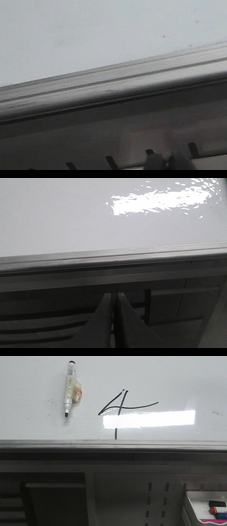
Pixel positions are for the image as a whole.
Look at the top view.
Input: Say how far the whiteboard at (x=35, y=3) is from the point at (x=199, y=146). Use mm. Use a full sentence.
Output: The distance from the whiteboard at (x=35, y=3) to the point at (x=199, y=146) is 187 millimetres.
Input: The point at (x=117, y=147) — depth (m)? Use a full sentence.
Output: Looking through the camera, the point at (x=117, y=147) is about 0.352 metres away.
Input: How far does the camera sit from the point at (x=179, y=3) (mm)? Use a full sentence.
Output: In this image, the depth of the point at (x=179, y=3) is roughly 231 millimetres.
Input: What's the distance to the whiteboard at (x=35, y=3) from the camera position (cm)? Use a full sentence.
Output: In camera coordinates, the whiteboard at (x=35, y=3) has a depth of 26.4 centimetres.
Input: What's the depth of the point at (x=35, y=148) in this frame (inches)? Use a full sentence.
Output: The distance between the lens and the point at (x=35, y=148) is 14.2 inches.
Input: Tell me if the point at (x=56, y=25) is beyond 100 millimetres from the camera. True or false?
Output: True
